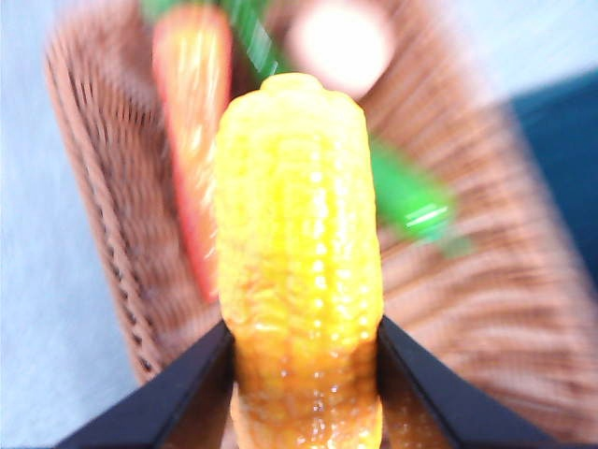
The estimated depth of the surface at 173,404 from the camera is 8 cm.
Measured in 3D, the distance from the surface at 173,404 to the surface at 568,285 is 19 cm.
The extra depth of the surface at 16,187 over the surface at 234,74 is 4 cm.
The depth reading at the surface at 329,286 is 10 cm.
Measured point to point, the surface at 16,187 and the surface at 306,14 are 21 cm apart.
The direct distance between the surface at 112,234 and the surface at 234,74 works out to 10 cm.
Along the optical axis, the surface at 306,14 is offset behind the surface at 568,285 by 3 cm.
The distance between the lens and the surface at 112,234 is 20 cm.
